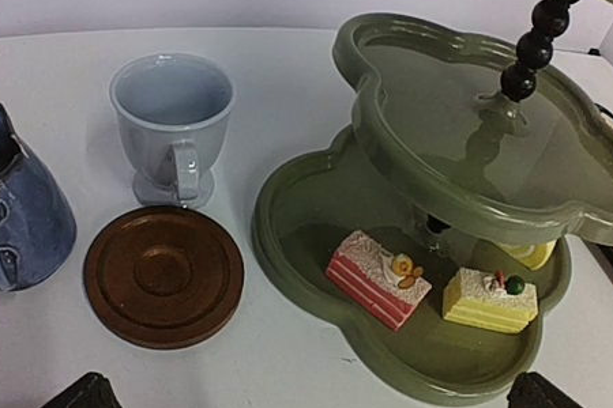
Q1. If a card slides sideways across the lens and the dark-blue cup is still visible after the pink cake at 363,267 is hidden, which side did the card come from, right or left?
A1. right

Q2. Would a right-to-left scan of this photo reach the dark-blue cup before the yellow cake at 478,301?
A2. no

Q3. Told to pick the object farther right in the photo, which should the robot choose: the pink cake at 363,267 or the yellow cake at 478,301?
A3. the yellow cake

